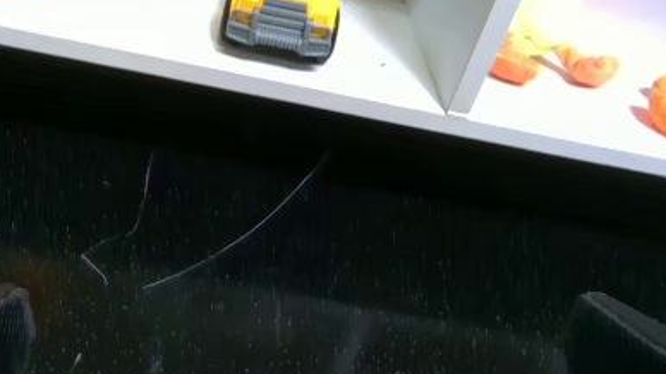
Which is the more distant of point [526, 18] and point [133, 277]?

In terms of distance to the camera, between point [526, 18] and point [133, 277] the larger belongs to point [526, 18].

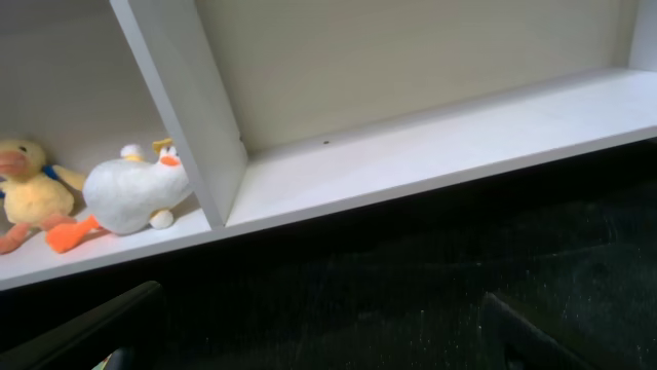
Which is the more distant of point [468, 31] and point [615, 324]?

In terms of distance to the camera, between point [468, 31] and point [615, 324] the larger belongs to point [468, 31].

